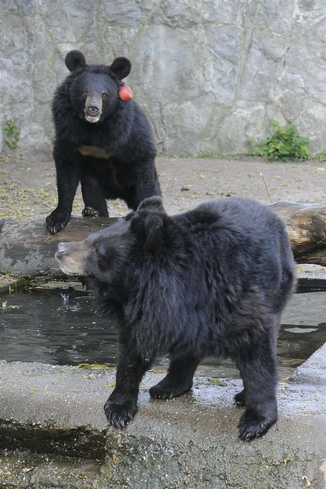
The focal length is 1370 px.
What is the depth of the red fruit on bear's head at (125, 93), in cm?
1102.3
